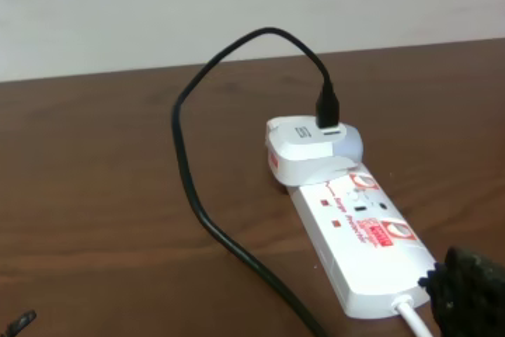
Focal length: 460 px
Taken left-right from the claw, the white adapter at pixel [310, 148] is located 8.4cm right.
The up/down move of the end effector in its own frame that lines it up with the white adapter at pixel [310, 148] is 8.2cm down.
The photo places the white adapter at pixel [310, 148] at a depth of 34.3cm.
